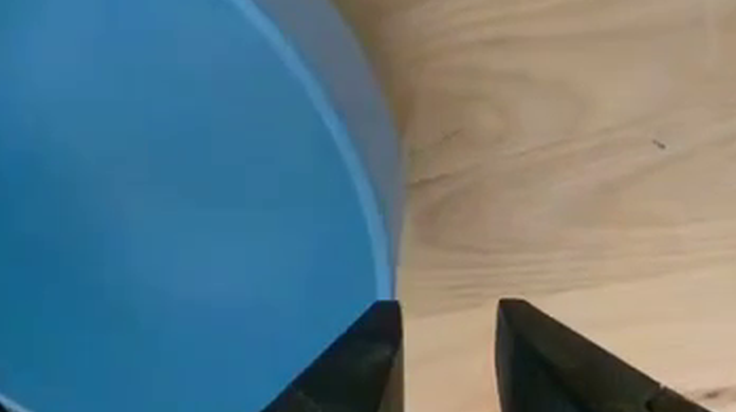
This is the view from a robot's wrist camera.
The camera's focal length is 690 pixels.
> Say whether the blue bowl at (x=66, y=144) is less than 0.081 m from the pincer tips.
No.
